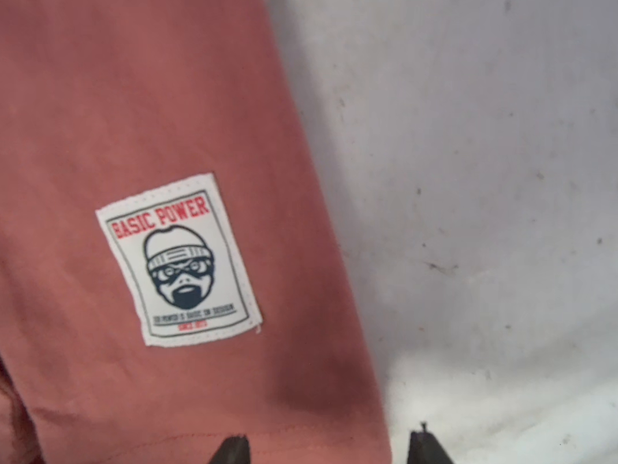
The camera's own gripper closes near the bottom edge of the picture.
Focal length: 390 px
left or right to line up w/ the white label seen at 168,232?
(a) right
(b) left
b
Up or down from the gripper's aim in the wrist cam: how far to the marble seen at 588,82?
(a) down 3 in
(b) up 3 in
b
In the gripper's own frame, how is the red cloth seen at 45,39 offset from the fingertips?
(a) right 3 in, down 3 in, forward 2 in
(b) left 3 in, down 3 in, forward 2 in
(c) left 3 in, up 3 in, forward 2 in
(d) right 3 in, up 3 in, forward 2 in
c
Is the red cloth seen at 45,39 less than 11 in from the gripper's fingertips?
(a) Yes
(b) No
a
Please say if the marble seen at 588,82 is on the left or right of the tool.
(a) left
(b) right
b
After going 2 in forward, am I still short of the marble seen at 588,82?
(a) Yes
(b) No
b
